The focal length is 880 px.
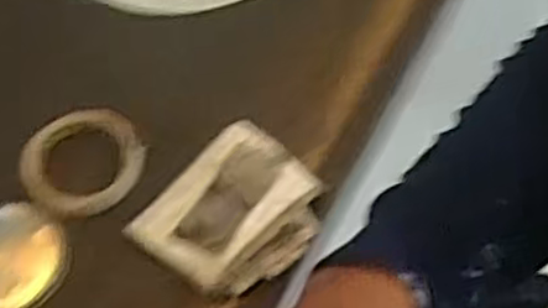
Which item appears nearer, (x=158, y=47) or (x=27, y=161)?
(x=27, y=161)

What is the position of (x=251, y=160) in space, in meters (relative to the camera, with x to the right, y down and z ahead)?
(-0.018, 0.005, 0.724)

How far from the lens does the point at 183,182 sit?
73.1cm

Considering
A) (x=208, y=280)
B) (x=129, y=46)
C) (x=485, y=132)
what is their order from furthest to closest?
1. (x=129, y=46)
2. (x=208, y=280)
3. (x=485, y=132)

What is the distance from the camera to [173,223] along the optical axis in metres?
0.706

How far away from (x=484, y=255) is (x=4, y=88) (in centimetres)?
55.4

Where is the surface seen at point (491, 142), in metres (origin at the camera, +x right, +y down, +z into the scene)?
(0.106, -0.006, 0.438)

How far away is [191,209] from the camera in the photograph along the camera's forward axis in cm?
71.0

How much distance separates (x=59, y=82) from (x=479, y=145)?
0.498m

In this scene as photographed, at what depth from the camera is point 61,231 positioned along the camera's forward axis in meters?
0.716

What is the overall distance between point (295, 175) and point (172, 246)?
115 mm

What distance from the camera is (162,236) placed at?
70.2 centimetres

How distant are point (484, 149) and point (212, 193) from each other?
1.043 feet

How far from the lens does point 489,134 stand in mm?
445

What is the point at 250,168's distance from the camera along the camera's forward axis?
0.719 metres

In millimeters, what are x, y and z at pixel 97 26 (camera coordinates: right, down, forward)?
(-164, -118, 808)

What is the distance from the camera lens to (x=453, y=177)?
0.426m

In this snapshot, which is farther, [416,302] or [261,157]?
[261,157]

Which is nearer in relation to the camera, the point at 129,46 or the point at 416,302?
the point at 416,302

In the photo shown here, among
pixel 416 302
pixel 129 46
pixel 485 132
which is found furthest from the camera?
pixel 129 46

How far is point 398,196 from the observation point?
42.0 centimetres

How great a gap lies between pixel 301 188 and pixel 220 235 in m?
0.076

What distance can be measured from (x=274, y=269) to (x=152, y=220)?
10.6 centimetres
